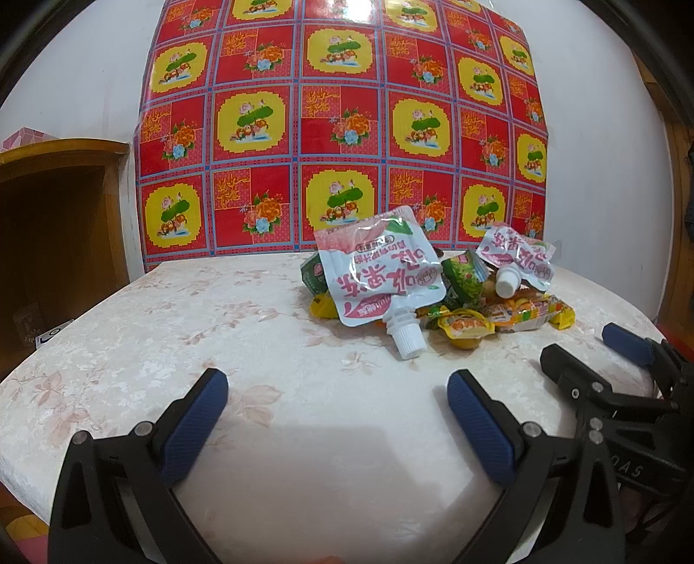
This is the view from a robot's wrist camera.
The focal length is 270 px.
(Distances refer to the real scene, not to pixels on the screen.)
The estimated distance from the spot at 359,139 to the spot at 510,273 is 34.3 cm.
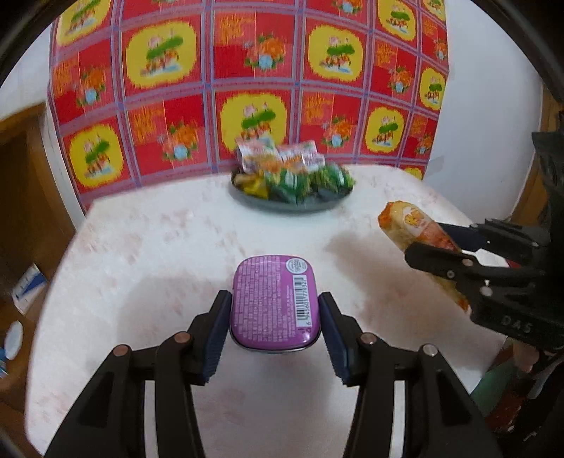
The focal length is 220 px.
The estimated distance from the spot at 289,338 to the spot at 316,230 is 15.7 cm.
